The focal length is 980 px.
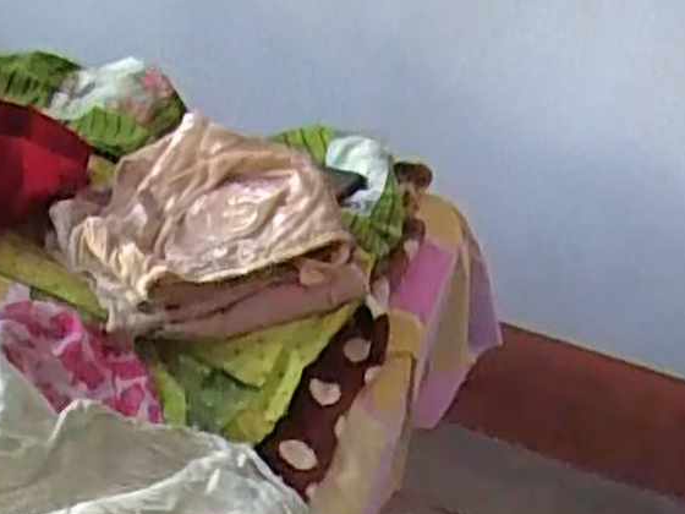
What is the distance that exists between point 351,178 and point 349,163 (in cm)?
4.2

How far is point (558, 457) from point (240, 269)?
3.154 feet

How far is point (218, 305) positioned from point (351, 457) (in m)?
0.135

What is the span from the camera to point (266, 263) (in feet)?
2.217

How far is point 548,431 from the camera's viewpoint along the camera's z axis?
1.494 metres

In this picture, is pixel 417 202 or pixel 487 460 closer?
pixel 417 202

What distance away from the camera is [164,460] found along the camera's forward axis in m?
0.518

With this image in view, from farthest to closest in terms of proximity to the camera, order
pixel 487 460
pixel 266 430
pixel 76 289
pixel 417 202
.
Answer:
pixel 487 460 → pixel 417 202 → pixel 76 289 → pixel 266 430

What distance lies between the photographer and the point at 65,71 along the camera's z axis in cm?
100.1

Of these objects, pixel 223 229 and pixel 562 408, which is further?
pixel 562 408

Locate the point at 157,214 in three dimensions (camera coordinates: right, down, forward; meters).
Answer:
(-0.140, -0.032, 0.734)

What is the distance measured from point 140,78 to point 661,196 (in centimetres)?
71.2

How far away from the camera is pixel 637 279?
4.714 ft

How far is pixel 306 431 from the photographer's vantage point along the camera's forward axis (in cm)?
62.4

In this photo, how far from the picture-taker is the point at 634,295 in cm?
145.0

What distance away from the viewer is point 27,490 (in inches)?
17.55

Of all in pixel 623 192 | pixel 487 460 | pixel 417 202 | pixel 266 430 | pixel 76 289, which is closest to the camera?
pixel 266 430

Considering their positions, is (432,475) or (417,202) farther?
(432,475)

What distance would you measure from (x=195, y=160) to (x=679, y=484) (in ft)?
3.535

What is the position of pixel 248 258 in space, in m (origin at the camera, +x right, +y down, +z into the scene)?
(-0.065, 0.002, 0.679)

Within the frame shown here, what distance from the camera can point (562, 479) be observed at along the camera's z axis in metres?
1.476

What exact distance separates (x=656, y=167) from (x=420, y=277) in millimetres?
586

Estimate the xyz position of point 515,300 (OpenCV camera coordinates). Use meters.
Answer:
(0.235, 0.063, 1.396)
